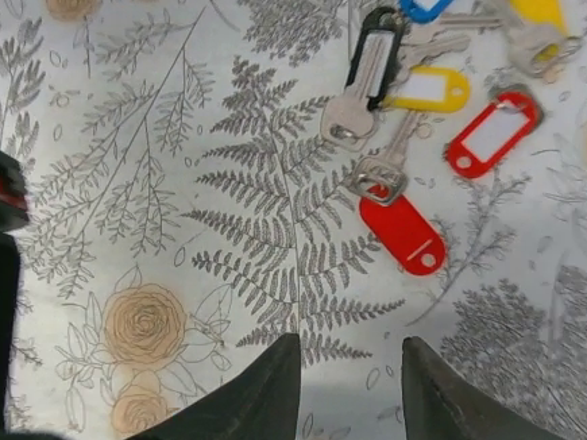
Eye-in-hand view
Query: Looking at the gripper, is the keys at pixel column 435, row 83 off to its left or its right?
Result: Right.
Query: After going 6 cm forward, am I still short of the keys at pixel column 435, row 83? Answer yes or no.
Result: Yes
